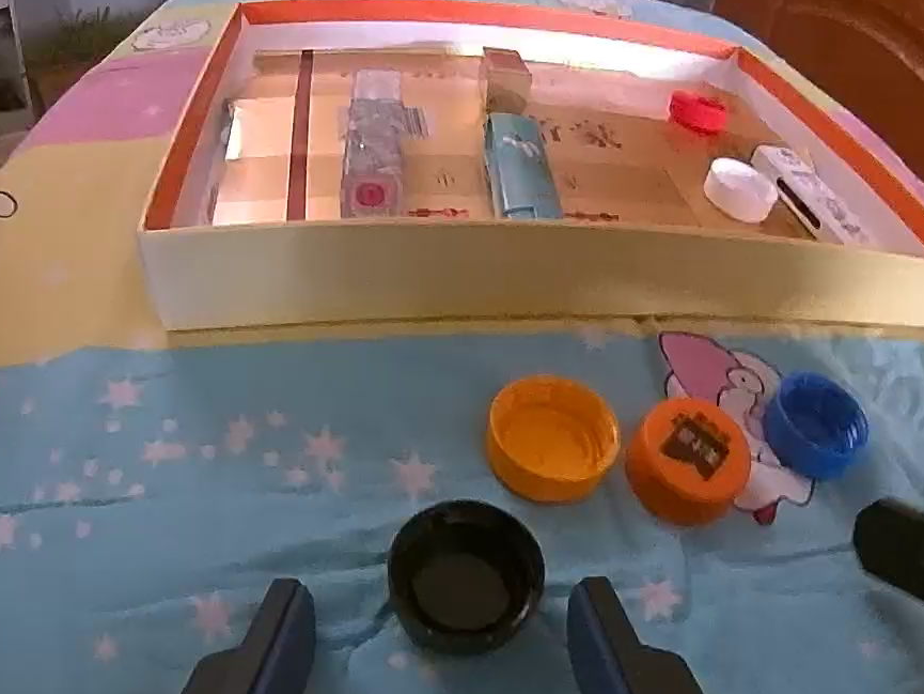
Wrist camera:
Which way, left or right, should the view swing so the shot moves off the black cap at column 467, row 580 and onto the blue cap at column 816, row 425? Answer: right
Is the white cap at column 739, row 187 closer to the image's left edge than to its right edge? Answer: no
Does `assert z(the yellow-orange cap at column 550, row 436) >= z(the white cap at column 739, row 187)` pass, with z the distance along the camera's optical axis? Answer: no
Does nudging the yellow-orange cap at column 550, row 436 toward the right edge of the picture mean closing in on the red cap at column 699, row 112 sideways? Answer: yes
